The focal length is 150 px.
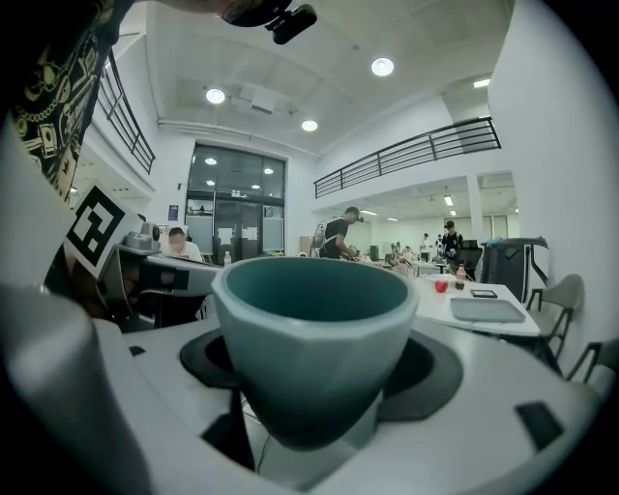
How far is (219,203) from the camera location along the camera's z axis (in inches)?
164.25

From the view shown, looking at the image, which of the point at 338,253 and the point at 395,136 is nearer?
the point at 338,253

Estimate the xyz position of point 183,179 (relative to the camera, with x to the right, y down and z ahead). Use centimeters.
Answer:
(-378.4, -188.4, 320.1)

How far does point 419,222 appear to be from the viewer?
5.665 m

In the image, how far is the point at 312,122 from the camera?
3.851 meters

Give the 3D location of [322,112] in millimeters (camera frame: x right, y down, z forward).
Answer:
(302, -4273, 3785)

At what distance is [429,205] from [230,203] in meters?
6.913

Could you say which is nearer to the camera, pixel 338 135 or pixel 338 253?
pixel 338 253

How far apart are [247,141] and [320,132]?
2711 mm

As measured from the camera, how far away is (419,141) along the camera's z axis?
8.756ft

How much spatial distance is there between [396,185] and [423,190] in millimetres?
820

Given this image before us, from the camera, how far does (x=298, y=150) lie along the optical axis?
523.3 centimetres

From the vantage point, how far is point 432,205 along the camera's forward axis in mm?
4289

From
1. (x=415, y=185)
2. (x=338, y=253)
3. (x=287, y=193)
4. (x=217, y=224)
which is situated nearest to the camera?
(x=338, y=253)

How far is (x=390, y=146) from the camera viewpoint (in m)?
3.276

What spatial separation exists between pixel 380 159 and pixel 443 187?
1.849 m

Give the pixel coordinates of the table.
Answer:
(464, 302)

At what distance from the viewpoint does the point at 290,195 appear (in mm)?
5443
